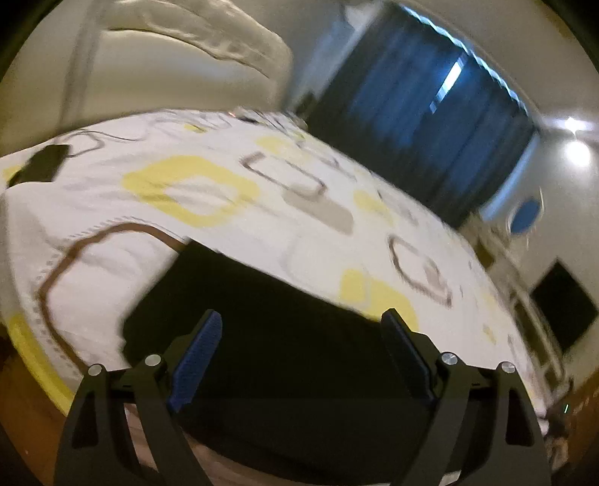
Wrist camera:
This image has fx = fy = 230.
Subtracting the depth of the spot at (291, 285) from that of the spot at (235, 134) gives 405 mm.
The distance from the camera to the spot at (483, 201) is 2545 mm.
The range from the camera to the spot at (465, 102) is 2045 mm.
